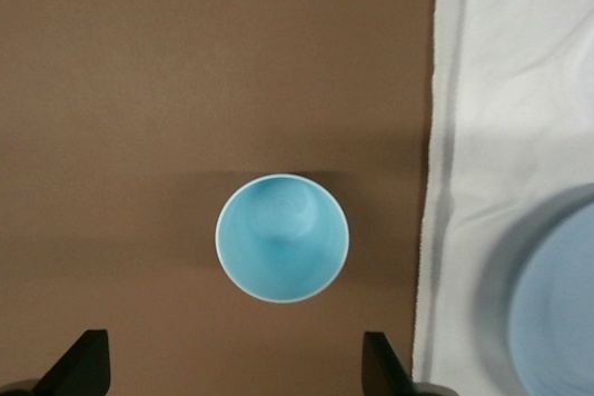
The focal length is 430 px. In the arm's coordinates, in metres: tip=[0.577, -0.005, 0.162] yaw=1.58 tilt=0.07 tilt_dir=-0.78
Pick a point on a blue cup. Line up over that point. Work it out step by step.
Blue cup: at (283, 227)
Spot straight below the gripper: (257, 258)
Offset right in the image ≈ 0.018 m
Offset up in the image ≈ 0.014 m
Image right, in the arm's axes = (cos(yaw), sin(yaw)) = (cos(1.58), sin(1.58)) = (-0.009, 1.000)
Image up, in the arm's axes = (-sin(yaw), cos(yaw)) = (-1.000, -0.009)
Move = offset right * image right + offset up * image up = 0.018 * (-0.009, 1.000) + 0.014 * (-1.000, -0.009) = (-0.014, 0.018) m
Target = tip + move = (0.577, -0.005) + (-0.014, 0.018) = (0.563, 0.013) m
Length of the move = sqrt((-0.014)^2 + 0.018^2) = 0.023 m
Lined up before the move (within 0.02 m)? 0.023 >= 0.02, so no
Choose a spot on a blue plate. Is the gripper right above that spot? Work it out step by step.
Blue plate: at (562, 312)
Spot straight below the gripper: (257, 258)
Offset right in the image ≈ 0.227 m
Offset up in the image ≈ -0.053 m
Image right, in the arm's axes = (cos(yaw), sin(yaw)) = (cos(1.58), sin(1.58)) = (-0.009, 1.000)
Image up, in the arm's axes = (-sin(yaw), cos(yaw)) = (-1.000, -0.009)
Move = offset right * image right + offset up * image up = 0.227 * (-0.009, 1.000) + (-0.053) * (-1.000, -0.009) = (0.051, 0.227) m
Target = tip + move = (0.577, -0.005) + (0.051, 0.227) = (0.628, 0.222) m
Length of the move = sqrt(0.051^2 + 0.227^2) = 0.233 m
Lined up (within 0.02 m)? 0.233 >= 0.02, so no
